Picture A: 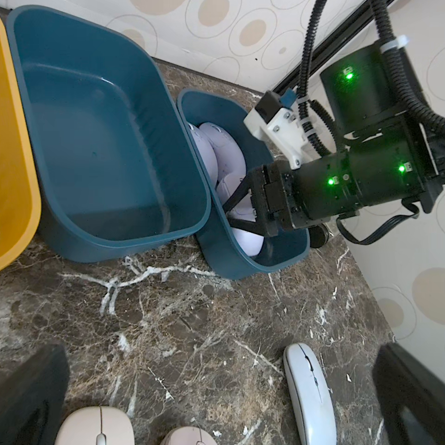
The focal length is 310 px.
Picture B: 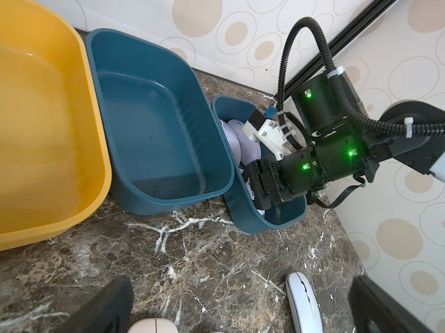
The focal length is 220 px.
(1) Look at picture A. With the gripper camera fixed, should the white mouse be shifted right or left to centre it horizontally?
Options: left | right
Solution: left
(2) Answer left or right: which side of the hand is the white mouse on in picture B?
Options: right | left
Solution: right
